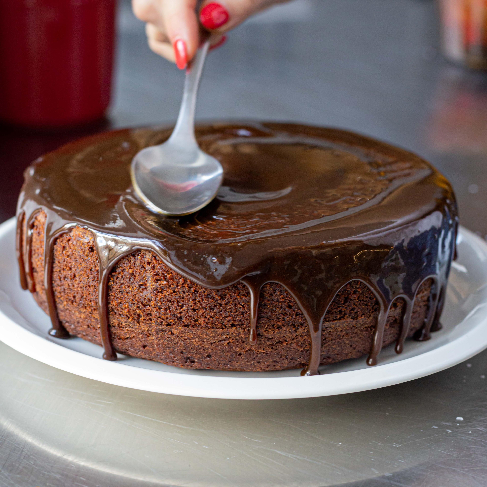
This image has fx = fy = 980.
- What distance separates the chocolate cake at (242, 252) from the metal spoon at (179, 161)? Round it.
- The distance is about 0.10 m.
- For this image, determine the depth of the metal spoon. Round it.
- Its depth is about 0.56 m.
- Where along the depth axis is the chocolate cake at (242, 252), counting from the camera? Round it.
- About 0.48 m.
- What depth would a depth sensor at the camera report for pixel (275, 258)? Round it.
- It's roughly 0.48 m from the lens.
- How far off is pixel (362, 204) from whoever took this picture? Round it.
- 0.52 m.
